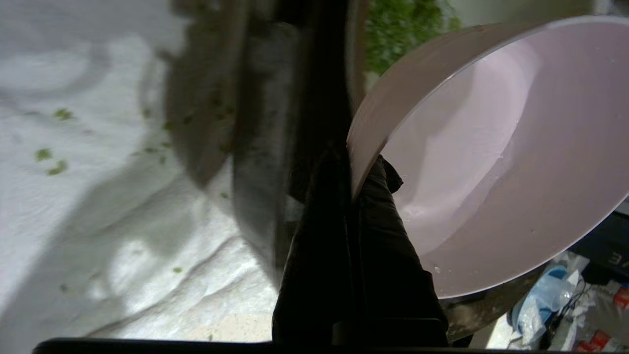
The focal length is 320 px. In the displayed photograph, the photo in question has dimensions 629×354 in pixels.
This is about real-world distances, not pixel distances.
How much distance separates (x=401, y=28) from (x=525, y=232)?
0.21 m

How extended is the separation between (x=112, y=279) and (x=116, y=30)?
220 mm

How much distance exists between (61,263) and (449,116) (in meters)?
0.33

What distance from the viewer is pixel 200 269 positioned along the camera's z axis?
1.112 ft

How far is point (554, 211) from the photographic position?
16.8 cm

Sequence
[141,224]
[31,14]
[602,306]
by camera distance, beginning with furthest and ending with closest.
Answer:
[602,306]
[141,224]
[31,14]

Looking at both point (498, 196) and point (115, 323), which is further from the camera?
point (115, 323)

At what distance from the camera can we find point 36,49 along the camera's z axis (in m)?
0.23

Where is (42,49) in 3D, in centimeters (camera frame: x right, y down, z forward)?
(-20.0, -9.5, 23.2)

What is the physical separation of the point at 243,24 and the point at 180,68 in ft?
0.22

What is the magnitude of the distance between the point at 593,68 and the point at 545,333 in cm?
89.6

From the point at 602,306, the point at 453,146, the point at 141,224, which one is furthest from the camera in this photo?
the point at 602,306

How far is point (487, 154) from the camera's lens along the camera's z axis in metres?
0.18

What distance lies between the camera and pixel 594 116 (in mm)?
144

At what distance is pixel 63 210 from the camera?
265 millimetres

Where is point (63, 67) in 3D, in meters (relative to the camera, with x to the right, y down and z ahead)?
(-0.191, -0.085, 0.241)

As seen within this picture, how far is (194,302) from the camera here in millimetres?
350

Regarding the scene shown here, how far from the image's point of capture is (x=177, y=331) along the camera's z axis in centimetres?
35.4

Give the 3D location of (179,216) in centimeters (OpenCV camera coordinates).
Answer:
(-13.3, 3.6, 31.3)

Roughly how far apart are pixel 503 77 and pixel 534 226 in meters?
0.08

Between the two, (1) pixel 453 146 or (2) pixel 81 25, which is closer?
(1) pixel 453 146

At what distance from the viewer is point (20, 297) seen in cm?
26.8

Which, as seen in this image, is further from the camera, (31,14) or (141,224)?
(141,224)
